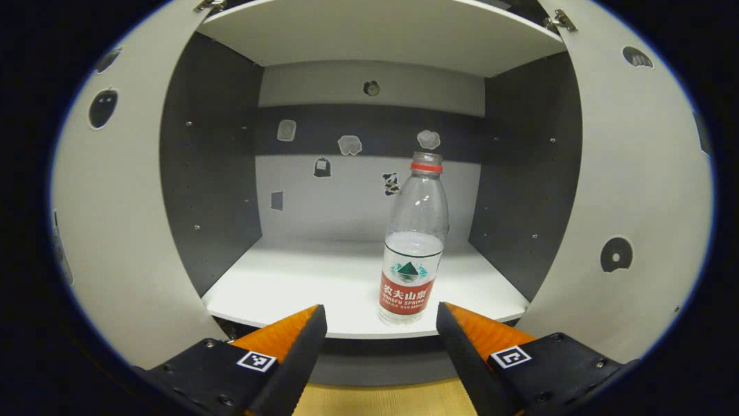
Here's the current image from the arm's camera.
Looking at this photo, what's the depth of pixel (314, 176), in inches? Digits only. 17.4
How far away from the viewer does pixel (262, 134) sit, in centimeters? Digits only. 40.7
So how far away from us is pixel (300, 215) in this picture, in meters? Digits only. 0.467
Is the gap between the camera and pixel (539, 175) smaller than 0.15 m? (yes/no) no
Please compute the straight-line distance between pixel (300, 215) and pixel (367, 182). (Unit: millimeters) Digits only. 168
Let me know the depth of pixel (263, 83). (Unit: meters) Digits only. 0.372
